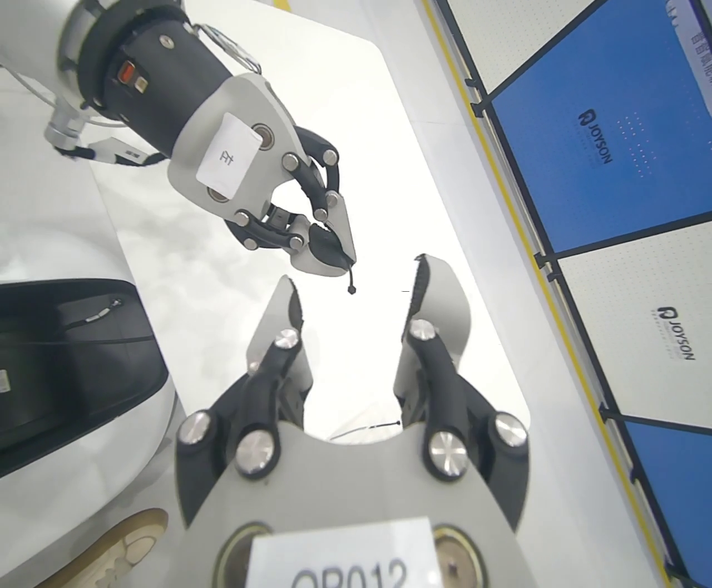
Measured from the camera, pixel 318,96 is 464 millimetres away.
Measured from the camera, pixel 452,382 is 72 millimetres away.
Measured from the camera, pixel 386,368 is 413 millimetres away.
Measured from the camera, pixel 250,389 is 72 millimetres away.
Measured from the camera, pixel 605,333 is 1861 millimetres away.
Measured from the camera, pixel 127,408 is 488 millimetres away.
